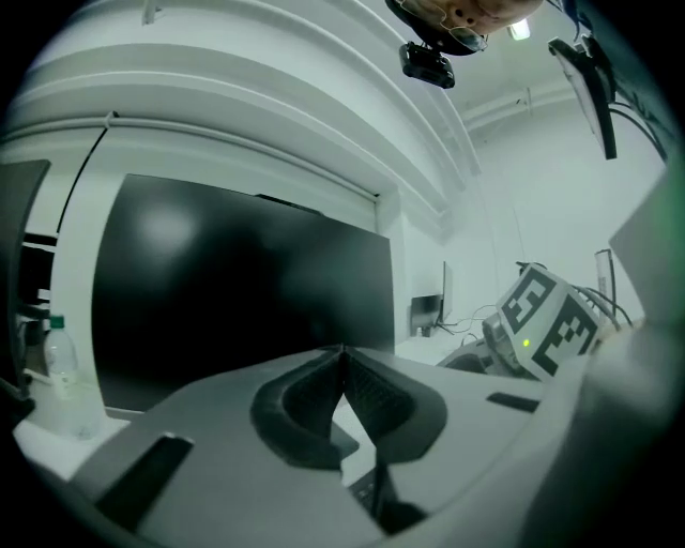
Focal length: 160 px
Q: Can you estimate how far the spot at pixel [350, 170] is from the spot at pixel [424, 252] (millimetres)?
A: 859 millimetres.
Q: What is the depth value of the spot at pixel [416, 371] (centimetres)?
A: 6.7 centimetres.
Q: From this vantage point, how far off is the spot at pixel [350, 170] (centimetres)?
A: 90.5 centimetres.
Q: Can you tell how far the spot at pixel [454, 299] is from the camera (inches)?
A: 58.7 inches.
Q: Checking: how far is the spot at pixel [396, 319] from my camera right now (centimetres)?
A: 94.5 centimetres.
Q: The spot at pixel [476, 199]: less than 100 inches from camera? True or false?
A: True.
